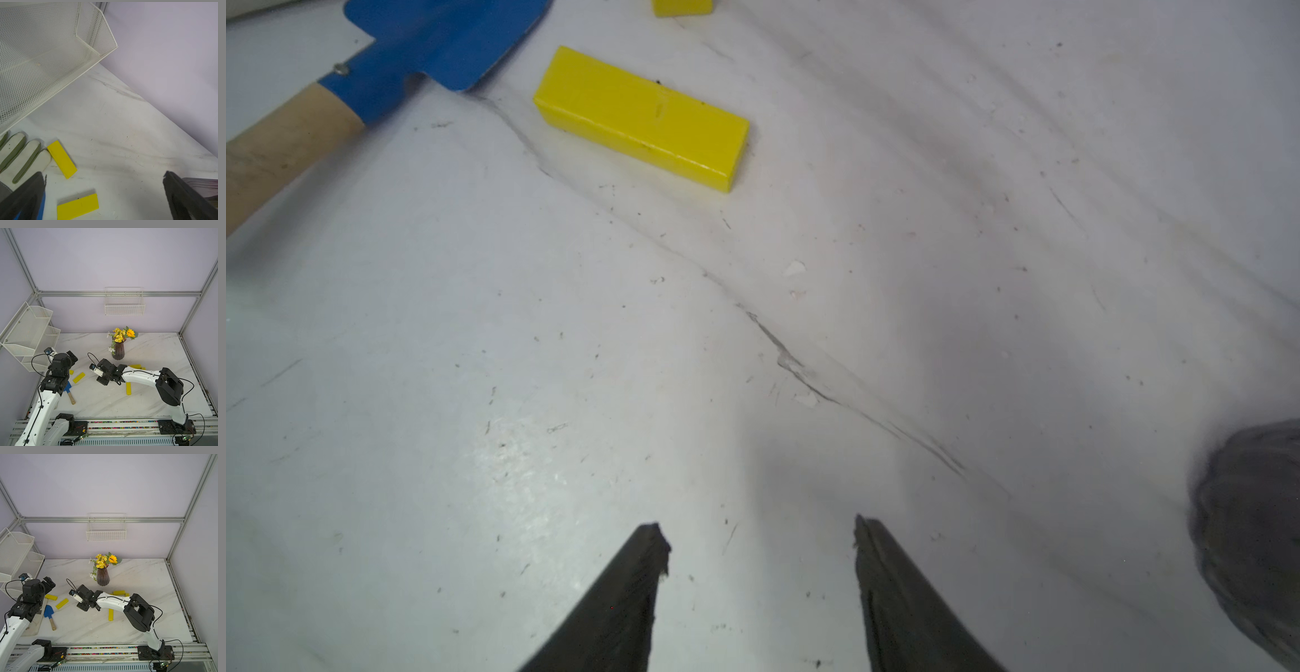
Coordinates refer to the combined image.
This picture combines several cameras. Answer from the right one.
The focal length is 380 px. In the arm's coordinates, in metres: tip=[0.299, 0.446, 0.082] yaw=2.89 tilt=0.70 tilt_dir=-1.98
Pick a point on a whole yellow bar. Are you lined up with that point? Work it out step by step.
Whole yellow bar: at (642, 120)
Where the gripper would land if it went straight down: (740, 497)
Error right in the picture ≈ -0.047 m
Error up in the picture ≈ 0.152 m
Picture right, in the arm's axes = (cos(yaw), sin(yaw)) = (cos(2.89), sin(2.89)) = (-0.969, 0.249)
Picture up, in the arm's axes = (-sin(yaw), cos(yaw)) = (-0.249, -0.969)
Move = error right × picture right + error up × picture up = -0.047 × (-0.969, 0.249) + 0.152 × (-0.249, -0.969) = (0.008, -0.159) m
Goal = tip + move = (0.299, 0.446) + (0.008, -0.159) = (0.307, 0.287) m
Length of the move = √(0.008² + (-0.159)²) = 0.159 m
Lined up (within 0.02 m)? 0.159 ≥ 0.02, so no
